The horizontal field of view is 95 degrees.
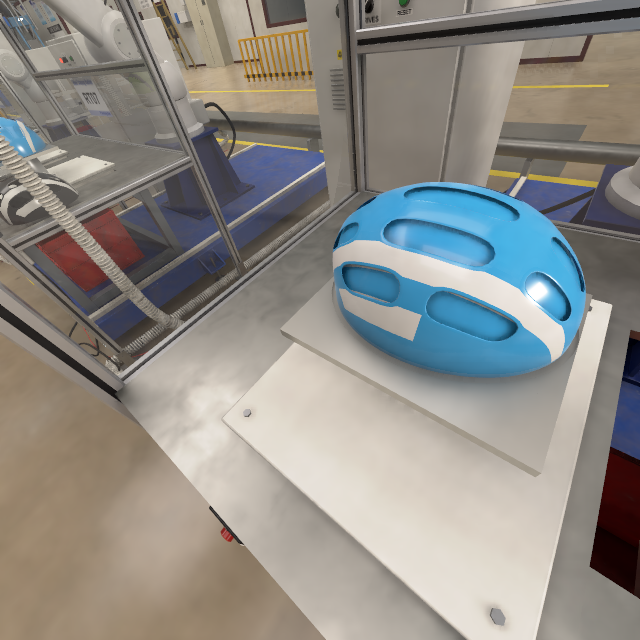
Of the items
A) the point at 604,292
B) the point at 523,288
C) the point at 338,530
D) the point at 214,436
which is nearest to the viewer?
the point at 523,288

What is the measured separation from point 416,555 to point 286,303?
43.9 centimetres

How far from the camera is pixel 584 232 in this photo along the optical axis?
619 millimetres

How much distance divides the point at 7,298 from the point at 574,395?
72.3 centimetres

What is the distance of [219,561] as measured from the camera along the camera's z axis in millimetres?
948

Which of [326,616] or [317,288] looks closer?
[326,616]

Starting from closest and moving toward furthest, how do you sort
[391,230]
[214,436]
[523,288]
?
[523,288], [391,230], [214,436]

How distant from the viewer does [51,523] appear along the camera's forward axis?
1.099m

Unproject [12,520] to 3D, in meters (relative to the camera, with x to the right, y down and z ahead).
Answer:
(-1.182, 0.771, 1.126)

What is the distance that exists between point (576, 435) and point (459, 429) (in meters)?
0.209

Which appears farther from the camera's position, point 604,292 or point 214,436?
point 604,292

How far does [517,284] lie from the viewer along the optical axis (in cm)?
23.4

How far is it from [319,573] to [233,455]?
174 millimetres

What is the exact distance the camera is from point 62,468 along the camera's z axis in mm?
1238

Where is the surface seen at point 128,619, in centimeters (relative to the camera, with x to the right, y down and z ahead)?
(-57.9, 90.5, 88.6)

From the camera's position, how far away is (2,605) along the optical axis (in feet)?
3.129

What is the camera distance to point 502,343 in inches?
9.95

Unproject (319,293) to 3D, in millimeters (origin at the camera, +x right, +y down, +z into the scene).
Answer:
(-1, -36, 401)

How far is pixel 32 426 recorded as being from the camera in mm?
1401

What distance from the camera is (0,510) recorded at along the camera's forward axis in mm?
1158

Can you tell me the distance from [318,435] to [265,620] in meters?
0.850

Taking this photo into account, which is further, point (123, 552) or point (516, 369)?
point (123, 552)

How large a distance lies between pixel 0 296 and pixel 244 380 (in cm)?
31.9
